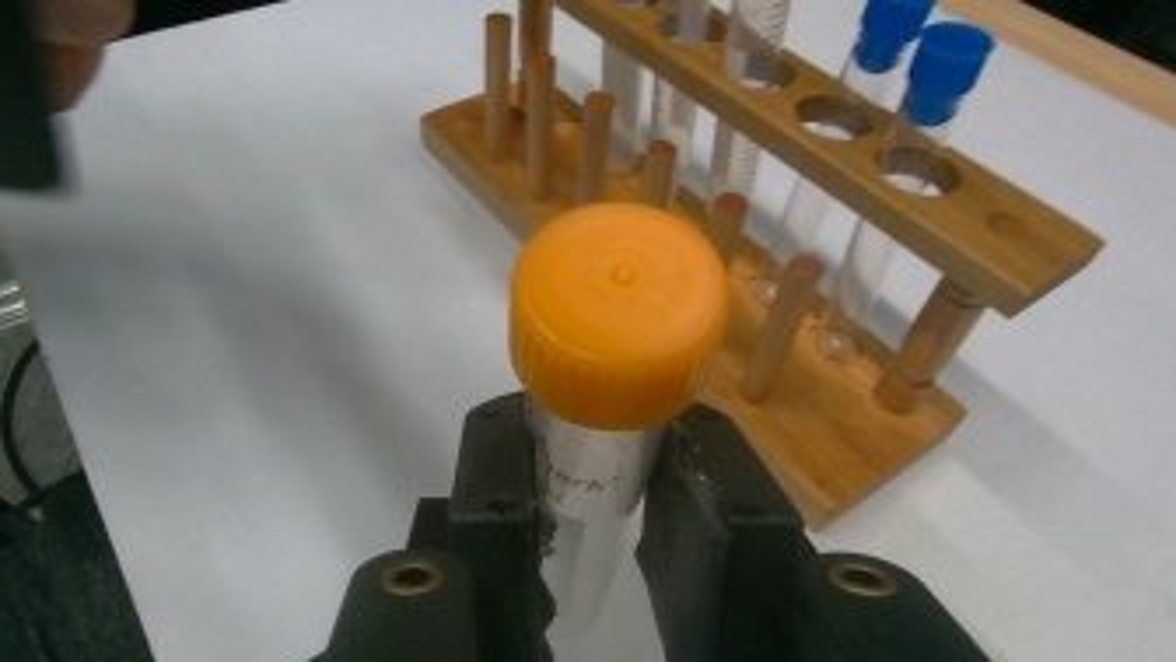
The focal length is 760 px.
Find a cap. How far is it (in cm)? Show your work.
Pixel: (617, 309)
Endpoints: (617, 204), (617, 429)
Apparent size = 429 - 204 = 225 px
Real size ~ 1.8 cm
Depth = focal length * real size / apparent size = 760 * 1.8 / 225 = 6.1 cm
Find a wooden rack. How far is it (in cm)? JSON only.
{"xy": [841, 422], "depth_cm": 24.3}
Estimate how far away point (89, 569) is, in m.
0.28
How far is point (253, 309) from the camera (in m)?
0.29
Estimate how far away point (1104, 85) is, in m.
0.43
